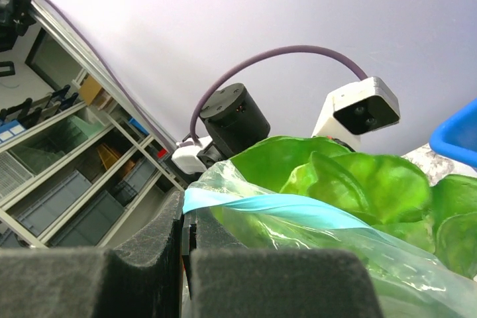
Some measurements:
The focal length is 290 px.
Can you tell me the distance from the gripper's fingers to the blue bin near (456, 137)? Answer in cm.
Answer: 43.1 centimetres
